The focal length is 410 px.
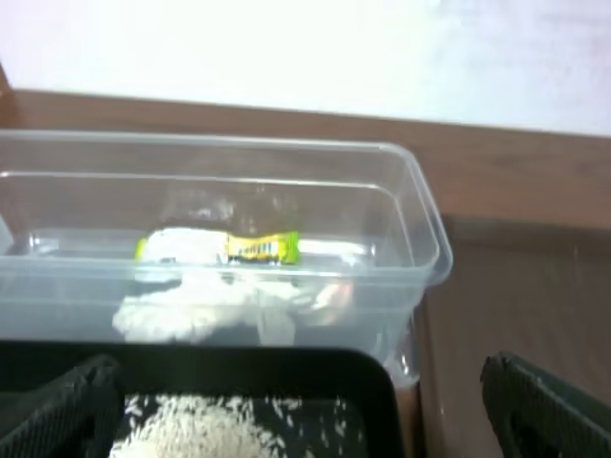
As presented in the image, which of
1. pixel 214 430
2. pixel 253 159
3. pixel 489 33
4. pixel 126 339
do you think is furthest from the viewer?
pixel 489 33

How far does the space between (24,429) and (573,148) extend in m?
0.621

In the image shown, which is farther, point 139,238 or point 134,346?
point 139,238

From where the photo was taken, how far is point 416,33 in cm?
51.2

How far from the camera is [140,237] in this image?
14.19 inches

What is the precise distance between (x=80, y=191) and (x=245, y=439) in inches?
9.87

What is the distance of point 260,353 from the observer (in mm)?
227

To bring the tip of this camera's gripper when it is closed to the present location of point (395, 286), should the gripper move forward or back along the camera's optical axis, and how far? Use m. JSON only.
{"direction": "forward", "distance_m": 0.119}

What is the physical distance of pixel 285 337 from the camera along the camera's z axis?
257 mm

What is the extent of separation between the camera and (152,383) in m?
0.240

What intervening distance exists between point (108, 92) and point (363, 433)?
606 millimetres

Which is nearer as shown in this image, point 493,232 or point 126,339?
point 126,339

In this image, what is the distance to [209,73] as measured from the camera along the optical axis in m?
0.584

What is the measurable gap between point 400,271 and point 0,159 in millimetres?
309

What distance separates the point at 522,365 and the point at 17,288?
0.833 ft

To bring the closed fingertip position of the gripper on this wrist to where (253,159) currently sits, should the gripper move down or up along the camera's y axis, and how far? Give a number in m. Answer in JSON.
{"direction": "up", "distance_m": 0.091}

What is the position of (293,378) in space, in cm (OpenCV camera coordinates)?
(-0.7, 8.6, 23.8)

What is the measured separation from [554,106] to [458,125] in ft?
0.394

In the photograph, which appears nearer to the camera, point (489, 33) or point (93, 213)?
point (93, 213)

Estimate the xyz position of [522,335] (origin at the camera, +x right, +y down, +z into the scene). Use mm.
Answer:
(153, 75, 292)

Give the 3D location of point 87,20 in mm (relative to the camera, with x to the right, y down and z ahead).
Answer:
(-300, -286, 559)

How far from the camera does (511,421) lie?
78 millimetres

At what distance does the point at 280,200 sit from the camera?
36.0 centimetres

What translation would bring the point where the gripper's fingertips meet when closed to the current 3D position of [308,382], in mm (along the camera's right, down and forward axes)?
(4, 55, 145)

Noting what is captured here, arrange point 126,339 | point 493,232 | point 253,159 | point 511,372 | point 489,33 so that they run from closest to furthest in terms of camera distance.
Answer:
point 511,372 → point 126,339 → point 253,159 → point 493,232 → point 489,33

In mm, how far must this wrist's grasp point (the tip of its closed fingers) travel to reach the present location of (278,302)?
136

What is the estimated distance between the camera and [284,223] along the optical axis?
0.372 meters
